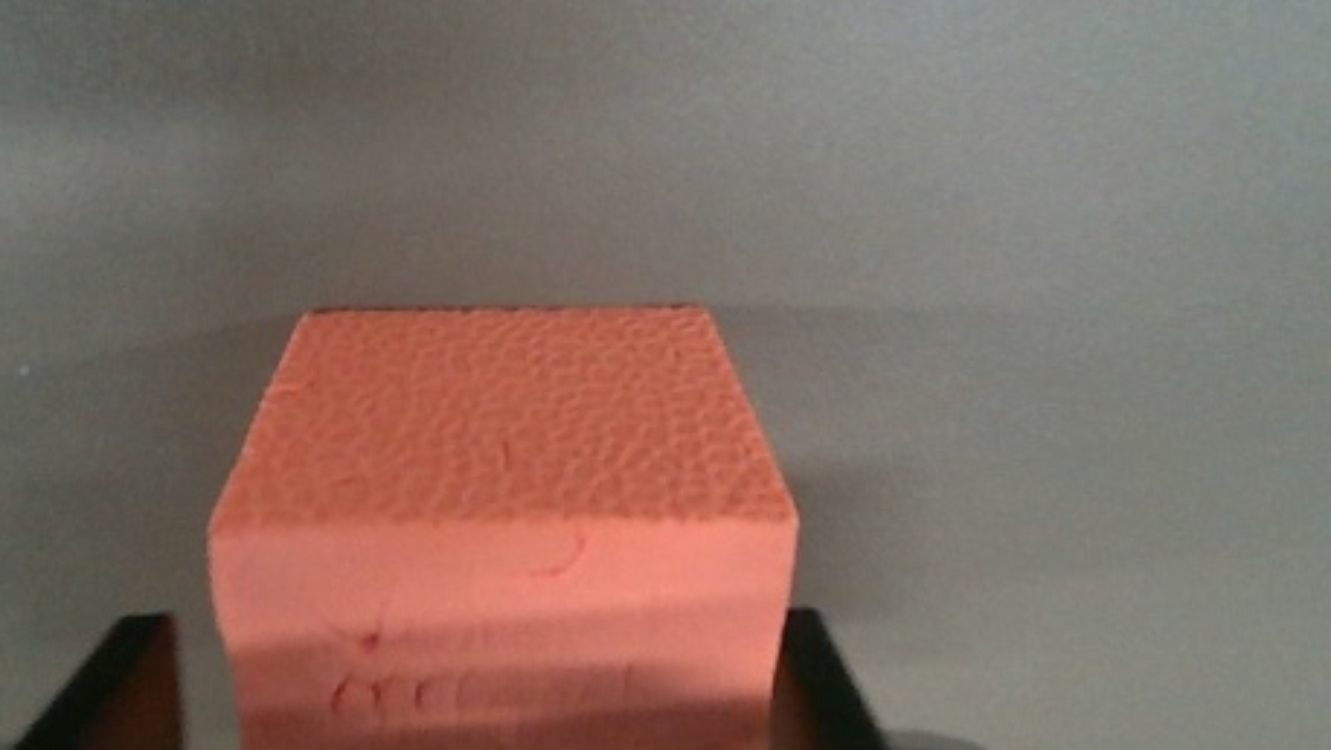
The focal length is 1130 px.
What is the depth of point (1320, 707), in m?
0.19
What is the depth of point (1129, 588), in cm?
18.0
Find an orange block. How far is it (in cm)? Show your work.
Position in the image: (504, 527)
Opposite edges: (219, 620), (780, 620)
Span in pixels = 780 − 219 = 561 px
Actual span ≈ 5.8 cm
Distance from the camera = focal length × actual span ÷ span in pixels = 1130 × 5.8 ÷ 561 = 11.7 cm
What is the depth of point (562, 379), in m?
0.14
